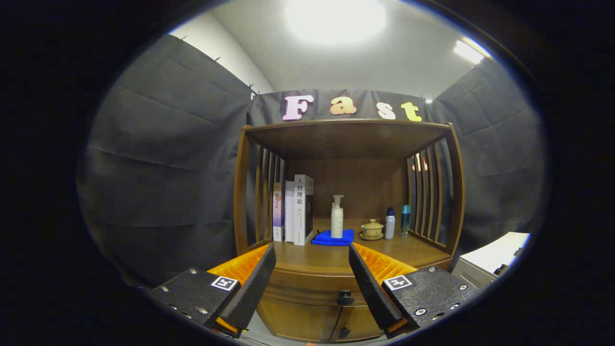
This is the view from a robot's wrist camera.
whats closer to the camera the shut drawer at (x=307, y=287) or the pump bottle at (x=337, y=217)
The shut drawer is the nearer one.

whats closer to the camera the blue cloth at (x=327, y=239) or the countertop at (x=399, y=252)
The countertop is the nearer one.

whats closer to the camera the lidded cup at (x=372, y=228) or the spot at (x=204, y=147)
The lidded cup at (x=372, y=228) is the nearer one.

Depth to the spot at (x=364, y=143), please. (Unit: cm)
Its depth is about 45.6 cm.

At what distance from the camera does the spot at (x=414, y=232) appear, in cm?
The spot at (x=414, y=232) sits about 46.2 cm away.

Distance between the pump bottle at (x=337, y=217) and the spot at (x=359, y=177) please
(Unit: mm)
The distance is about 227 mm.

